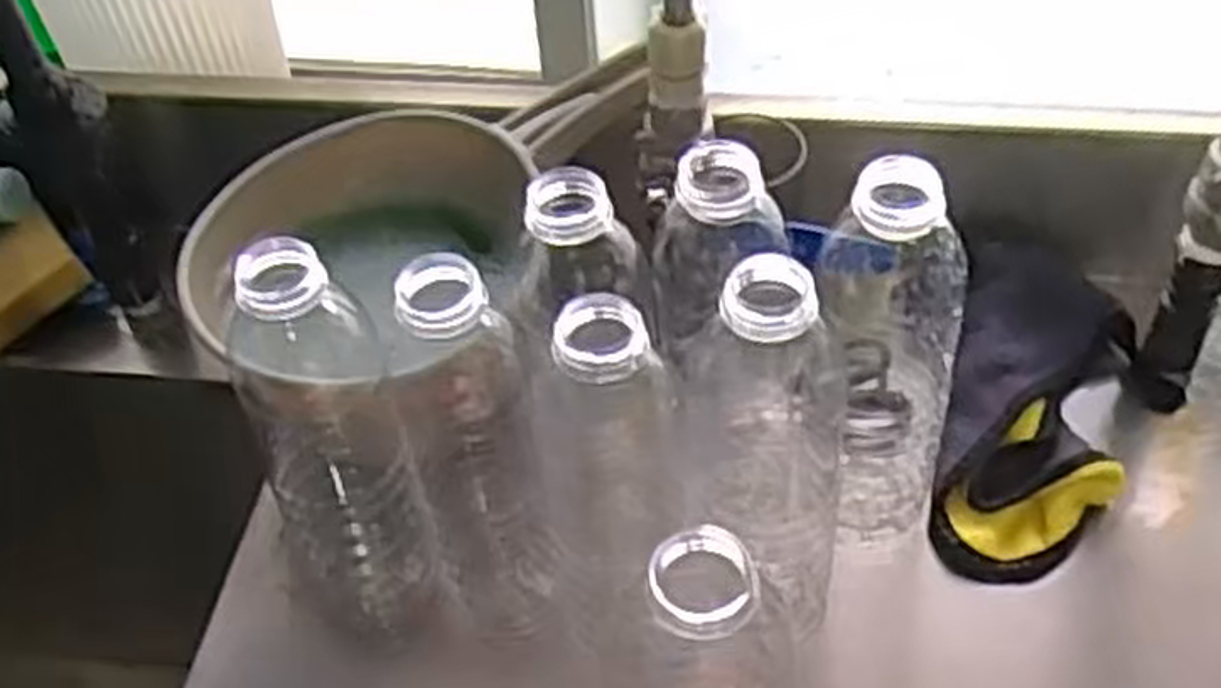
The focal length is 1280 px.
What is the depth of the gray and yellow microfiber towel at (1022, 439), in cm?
63.3
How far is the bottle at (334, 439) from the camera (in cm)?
53.8
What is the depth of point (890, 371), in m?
0.524
